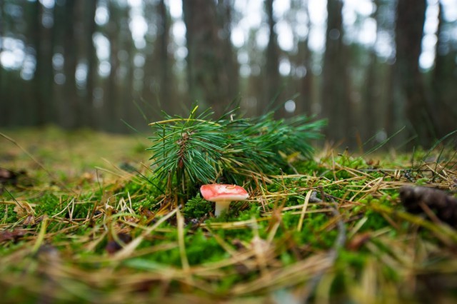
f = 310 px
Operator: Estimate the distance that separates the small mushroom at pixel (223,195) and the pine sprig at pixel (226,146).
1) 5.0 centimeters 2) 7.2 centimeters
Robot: 2) 7.2 centimeters
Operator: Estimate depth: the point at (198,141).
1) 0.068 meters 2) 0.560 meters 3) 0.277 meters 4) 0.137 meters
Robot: 3) 0.277 meters
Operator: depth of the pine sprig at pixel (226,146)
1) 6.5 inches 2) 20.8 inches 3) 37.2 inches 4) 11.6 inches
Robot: 4) 11.6 inches
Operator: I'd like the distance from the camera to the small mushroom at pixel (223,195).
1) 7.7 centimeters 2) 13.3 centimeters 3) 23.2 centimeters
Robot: 3) 23.2 centimeters
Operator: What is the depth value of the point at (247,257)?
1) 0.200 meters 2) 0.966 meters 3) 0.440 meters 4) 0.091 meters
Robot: 1) 0.200 meters
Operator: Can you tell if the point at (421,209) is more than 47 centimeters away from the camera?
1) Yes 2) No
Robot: 2) No
